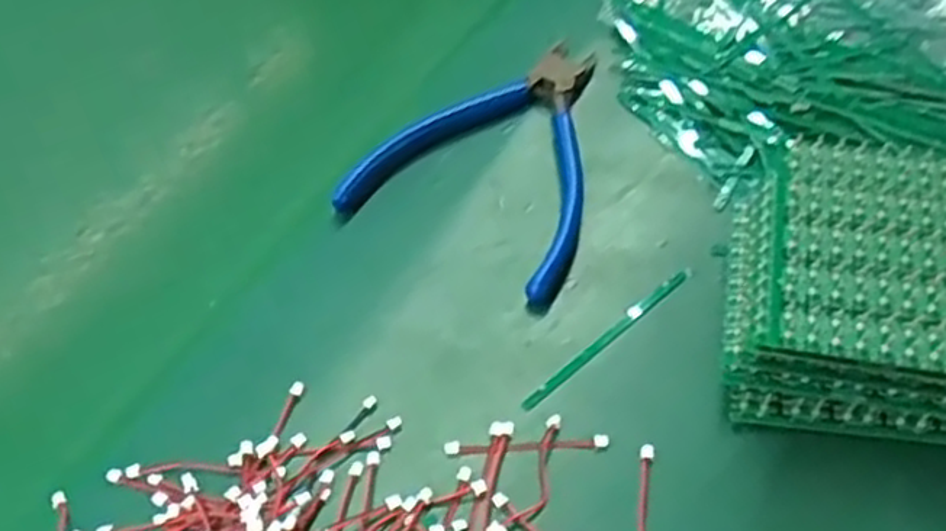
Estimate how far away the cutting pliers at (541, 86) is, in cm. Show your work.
Opposite edges: (337, 215), (592, 56)
Physical size across the view ~ 13.3 cm
Size in the image = sqrt((592 - 337)**2 + (215 - 56)**2) = 301 px
Focal length ~ 940 px
Distance from the camera = focal length * physical size / size in the image = 940 * 13.3 / 301 = 41.5 cm
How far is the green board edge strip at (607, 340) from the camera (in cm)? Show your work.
Opposite edges: (522, 408), (686, 270)
Physical size across the view ~ 8.3 cm
Size in the image = sqrt((686 - 522)**2 + (408 - 270)**2) = 214 px
Distance from the camera = focal length * physical size / size in the image = 940 * 8.3 / 214 = 36.5 cm
